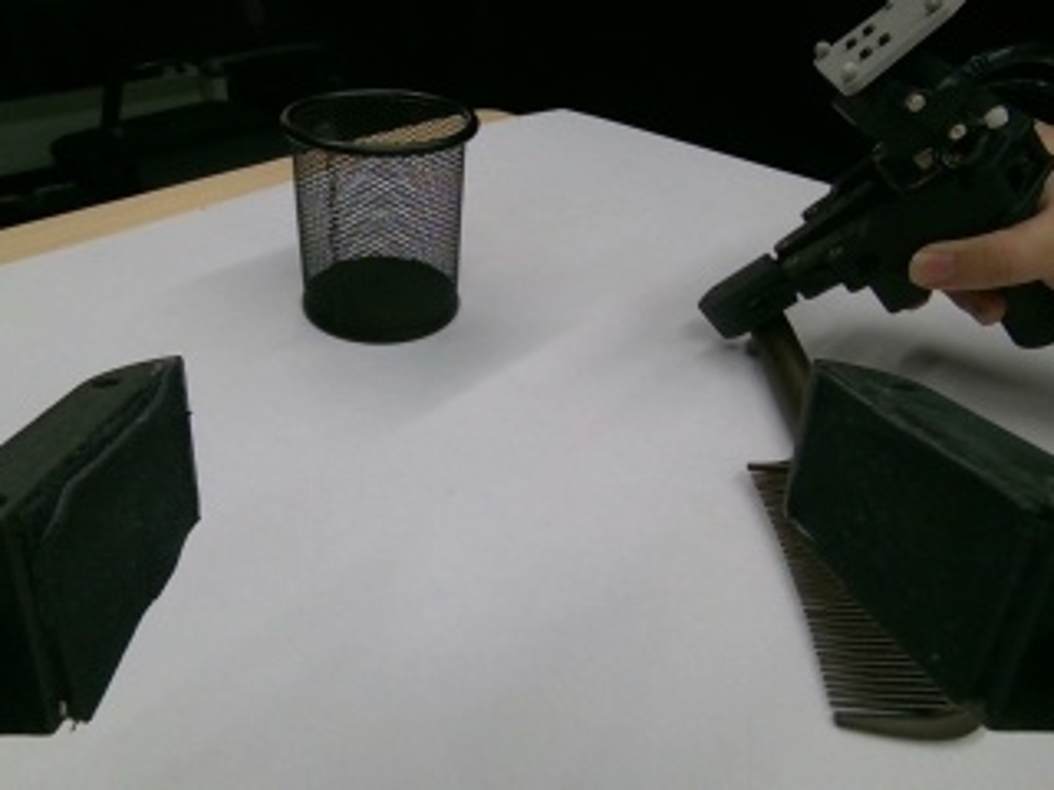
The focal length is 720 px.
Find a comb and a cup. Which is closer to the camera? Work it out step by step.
Comb: pixel (887, 699), depth ≈ 21.4 cm
Cup: pixel (377, 248), depth ≈ 32.6 cm
Compare the depths: 21.4 < 32.6
Answer: comb
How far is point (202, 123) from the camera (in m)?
1.305
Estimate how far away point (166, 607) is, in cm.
22.9
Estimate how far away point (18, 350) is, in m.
0.339
